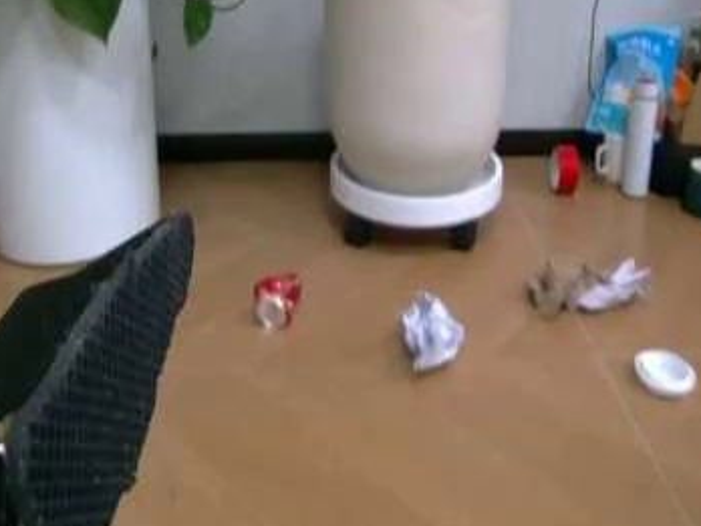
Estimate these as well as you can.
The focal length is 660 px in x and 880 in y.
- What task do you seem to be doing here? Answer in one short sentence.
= I seem to be picking up litter from the floor.
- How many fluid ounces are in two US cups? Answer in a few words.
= 16 fluid ounces
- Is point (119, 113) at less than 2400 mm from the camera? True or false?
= True
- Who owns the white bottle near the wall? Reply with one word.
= Unknown
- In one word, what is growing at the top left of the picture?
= Plant
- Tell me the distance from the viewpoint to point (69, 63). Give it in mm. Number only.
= 1223
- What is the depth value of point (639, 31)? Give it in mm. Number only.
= 1630
